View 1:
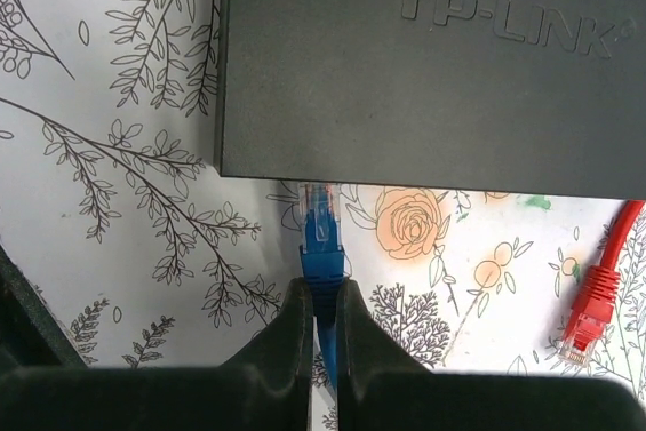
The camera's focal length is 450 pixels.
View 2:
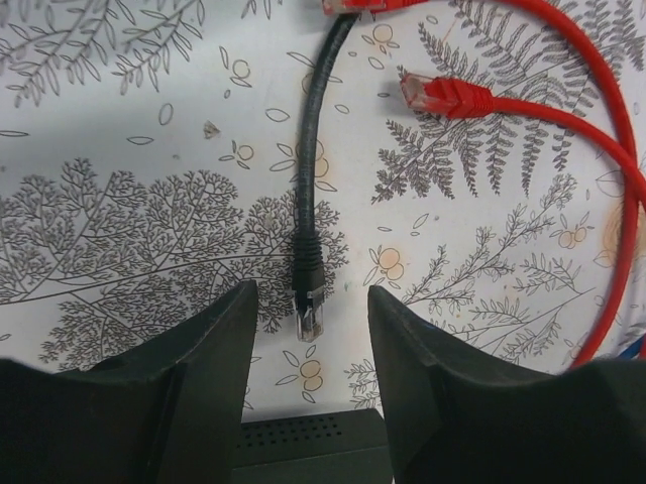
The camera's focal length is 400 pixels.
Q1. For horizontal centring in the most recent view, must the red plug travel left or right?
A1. left

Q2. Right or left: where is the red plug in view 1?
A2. right

